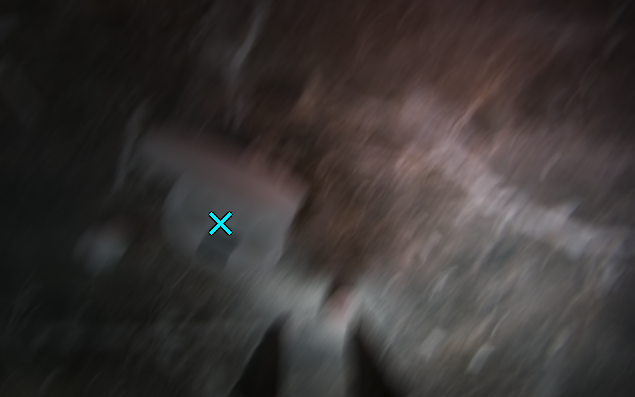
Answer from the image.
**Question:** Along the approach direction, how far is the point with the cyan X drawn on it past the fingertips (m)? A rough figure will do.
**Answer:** 0.03 meters

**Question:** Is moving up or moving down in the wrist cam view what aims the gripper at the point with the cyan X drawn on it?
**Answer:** Up

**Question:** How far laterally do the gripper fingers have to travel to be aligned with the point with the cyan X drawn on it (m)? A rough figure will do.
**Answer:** Left: 0.04 meters

